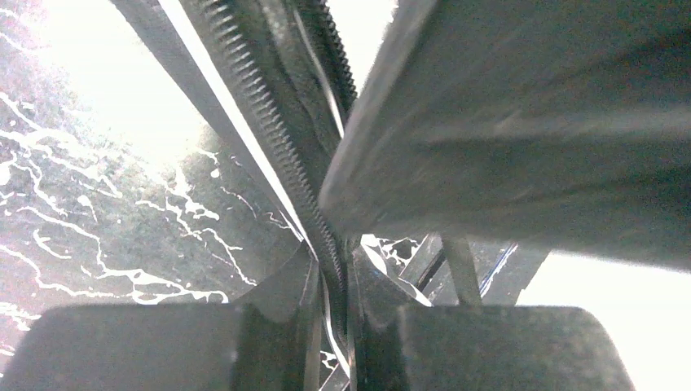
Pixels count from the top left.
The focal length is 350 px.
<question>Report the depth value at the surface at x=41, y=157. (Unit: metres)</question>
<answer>0.234 metres</answer>
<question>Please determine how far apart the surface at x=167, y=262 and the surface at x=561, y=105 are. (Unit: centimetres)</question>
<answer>28.5 centimetres</answer>
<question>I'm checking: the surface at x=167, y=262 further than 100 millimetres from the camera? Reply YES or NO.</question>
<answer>YES</answer>
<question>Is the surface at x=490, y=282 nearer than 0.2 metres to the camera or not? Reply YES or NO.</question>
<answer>NO</answer>
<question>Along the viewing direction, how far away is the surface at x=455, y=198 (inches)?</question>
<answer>2.7 inches</answer>
